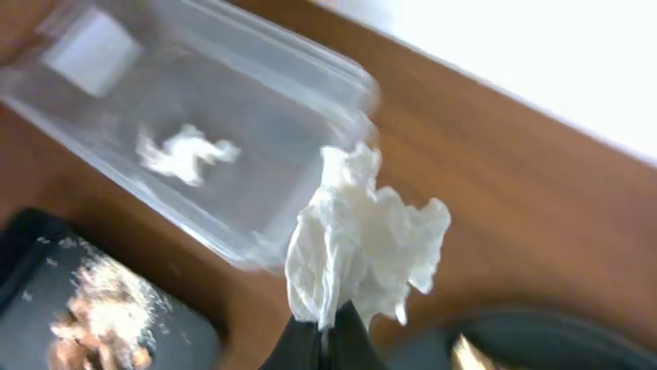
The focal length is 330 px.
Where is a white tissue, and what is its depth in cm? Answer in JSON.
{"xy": [171, 160], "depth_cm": 38.2}
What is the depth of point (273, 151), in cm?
37.2
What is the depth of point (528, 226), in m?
0.327
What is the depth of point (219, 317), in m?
0.327
